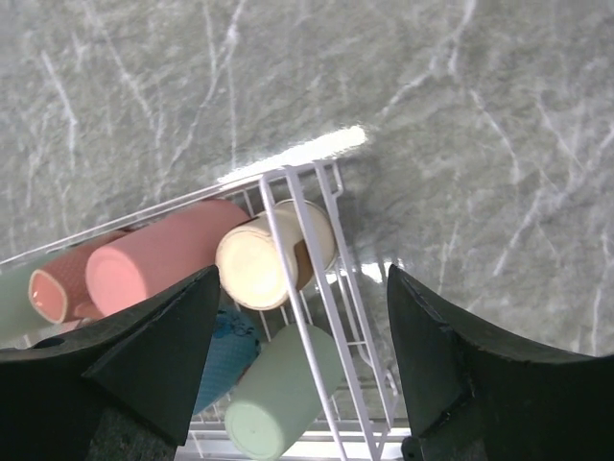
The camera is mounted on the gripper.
<question>Give me the range from the camera to the spot at (334, 287).
A. 23 centimetres
B. 8 centimetres
C. 40 centimetres
D. 13 centimetres</question>
<answer>C</answer>
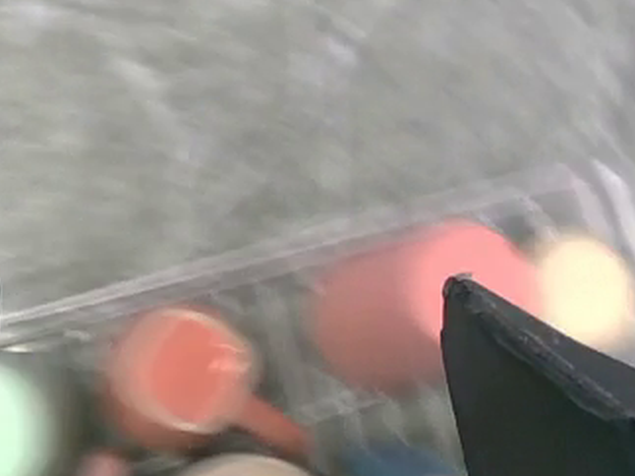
<question>Give me the range from the camera to the spot at (75, 152).
A. 50 centimetres
B. 28 centimetres
C. 86 centimetres
D. 16 centimetres</question>
<answer>A</answer>
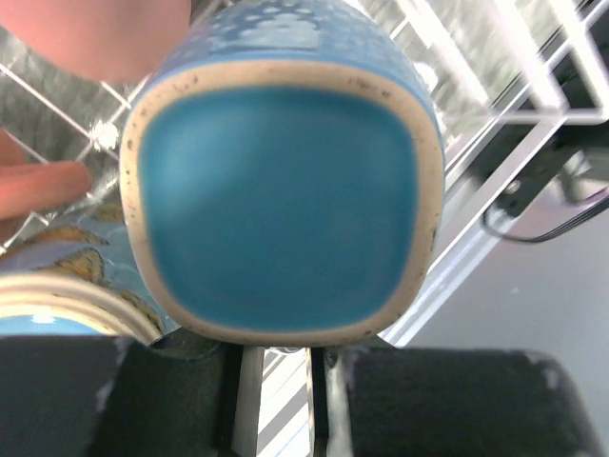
<question>Give me the range from the camera to the spot at (215, 312).
A. 7 centimetres
B. 14 centimetres</question>
<answer>A</answer>
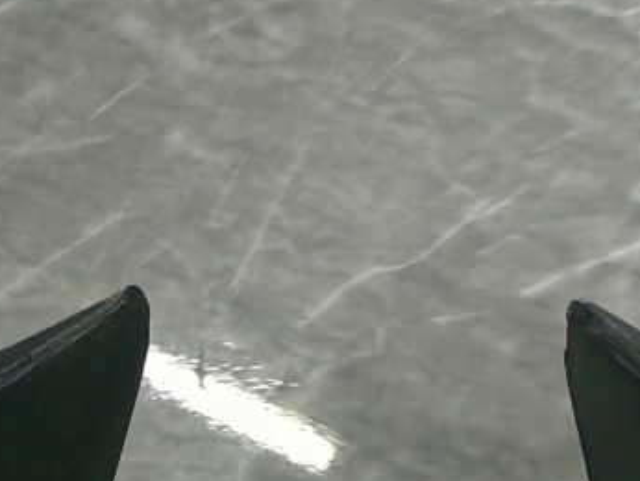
<question>Give me the range from the camera to the spot at (228, 110).
A. 20 centimetres
B. 35 centimetres
C. 7 centimetres
D. 11 centimetres</question>
<answer>B</answer>
